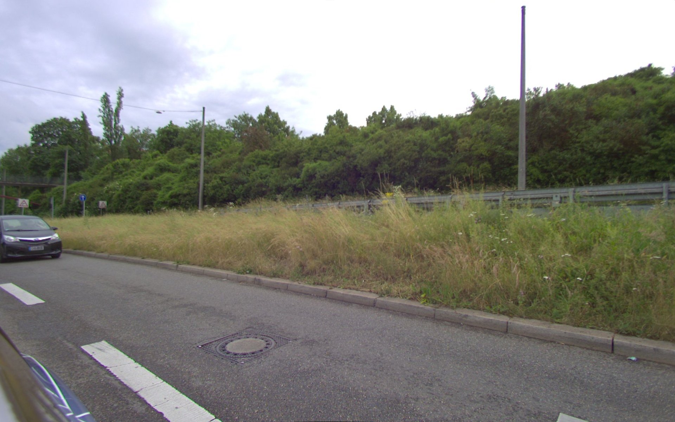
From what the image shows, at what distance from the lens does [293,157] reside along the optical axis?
115ft

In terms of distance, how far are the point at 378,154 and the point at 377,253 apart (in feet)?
64.8

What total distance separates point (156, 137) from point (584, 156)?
78758 mm

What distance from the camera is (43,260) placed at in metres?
12.5

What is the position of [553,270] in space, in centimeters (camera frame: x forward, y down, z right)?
(508, 86, 321)

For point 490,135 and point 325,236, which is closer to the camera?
point 325,236

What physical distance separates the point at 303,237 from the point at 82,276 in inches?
221

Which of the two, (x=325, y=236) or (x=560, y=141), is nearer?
(x=325, y=236)

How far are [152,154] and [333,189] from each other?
57.4m

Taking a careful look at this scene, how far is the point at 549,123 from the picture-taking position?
19.4 m

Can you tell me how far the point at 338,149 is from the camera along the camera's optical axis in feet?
109

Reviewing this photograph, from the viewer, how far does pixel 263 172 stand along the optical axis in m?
35.5

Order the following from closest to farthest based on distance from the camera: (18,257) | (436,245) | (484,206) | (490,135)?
1. (436,245)
2. (484,206)
3. (18,257)
4. (490,135)

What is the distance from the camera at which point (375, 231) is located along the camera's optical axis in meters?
7.90

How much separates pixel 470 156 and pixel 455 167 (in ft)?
3.68

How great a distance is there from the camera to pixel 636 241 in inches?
186

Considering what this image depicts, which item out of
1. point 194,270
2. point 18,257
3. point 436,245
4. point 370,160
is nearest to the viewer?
point 436,245

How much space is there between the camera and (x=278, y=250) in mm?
8852

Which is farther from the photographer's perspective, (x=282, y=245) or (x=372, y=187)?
(x=372, y=187)

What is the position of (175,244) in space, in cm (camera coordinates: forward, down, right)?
(1021, 98, -456)

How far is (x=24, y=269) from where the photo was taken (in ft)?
33.8

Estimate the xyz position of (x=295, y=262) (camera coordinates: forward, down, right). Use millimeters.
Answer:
(7415, 1090, -768)

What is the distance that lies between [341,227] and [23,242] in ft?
39.0
